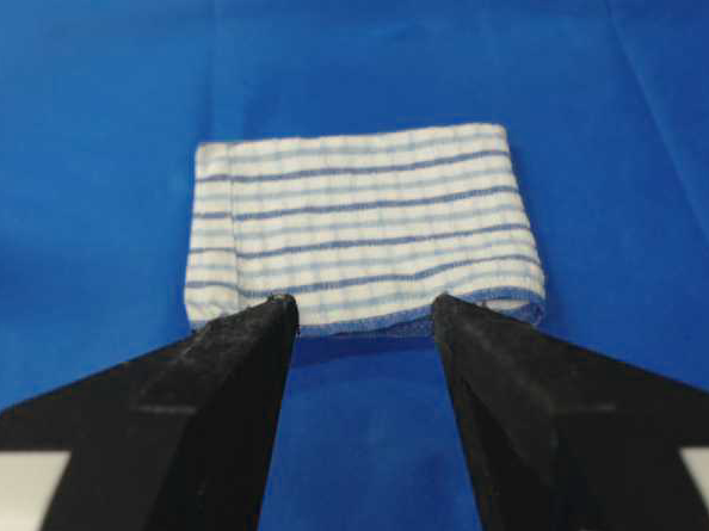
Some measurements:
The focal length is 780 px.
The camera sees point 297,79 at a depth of 52.0 cm.
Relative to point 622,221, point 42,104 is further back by 7.4 cm.
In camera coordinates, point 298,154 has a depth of 46.0 cm.
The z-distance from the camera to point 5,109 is 50.9 cm.
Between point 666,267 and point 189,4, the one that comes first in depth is point 666,267.
